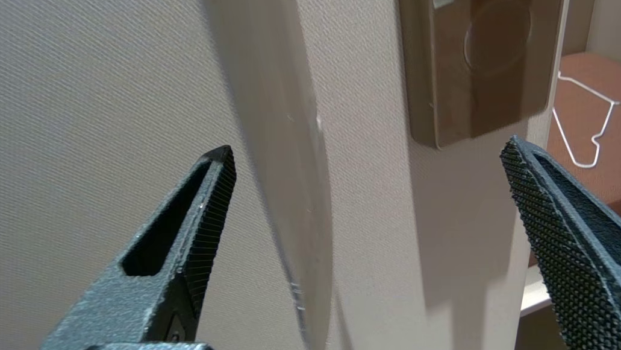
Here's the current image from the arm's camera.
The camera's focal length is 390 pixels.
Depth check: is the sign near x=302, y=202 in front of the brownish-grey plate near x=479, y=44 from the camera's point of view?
Nope
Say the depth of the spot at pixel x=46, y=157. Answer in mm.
Around 178 mm
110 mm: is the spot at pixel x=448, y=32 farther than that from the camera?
Yep
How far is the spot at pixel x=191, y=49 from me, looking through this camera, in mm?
Around 166 mm
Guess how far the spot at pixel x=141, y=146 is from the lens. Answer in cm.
Around 18.5 cm
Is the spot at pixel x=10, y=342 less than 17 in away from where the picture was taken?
Yep
